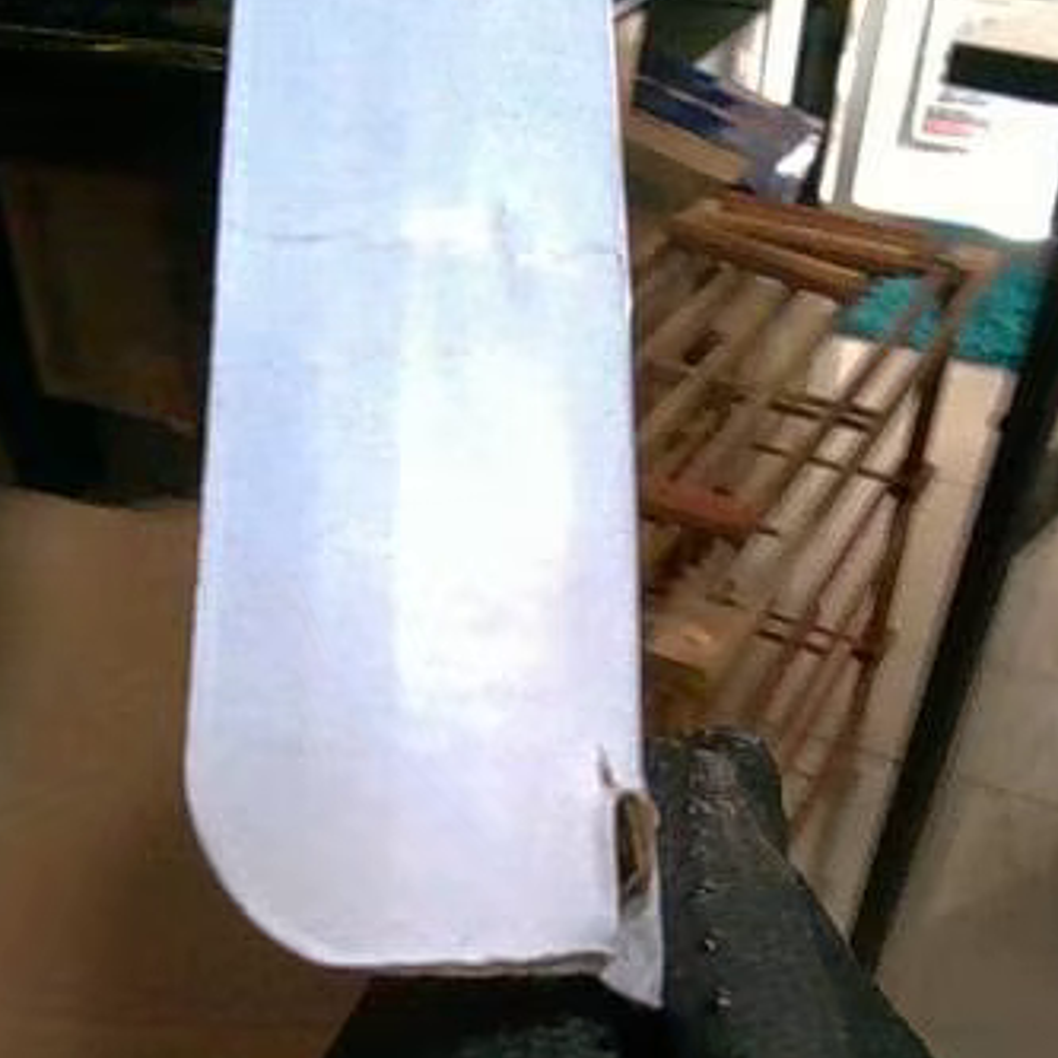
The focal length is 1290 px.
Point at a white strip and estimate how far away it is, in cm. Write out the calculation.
Position in the image: (424, 427)
Edge pixels: (204, 474), (633, 474)
Apparent span = 633 - 204 = 429 px
True span ~ 2.4 cm
Depth = focal length * true span / apparent span = 1290 * 2.4 / 429 = 7.2 cm
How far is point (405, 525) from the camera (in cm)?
7.1
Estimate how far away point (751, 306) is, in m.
0.83
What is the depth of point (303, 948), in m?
0.06
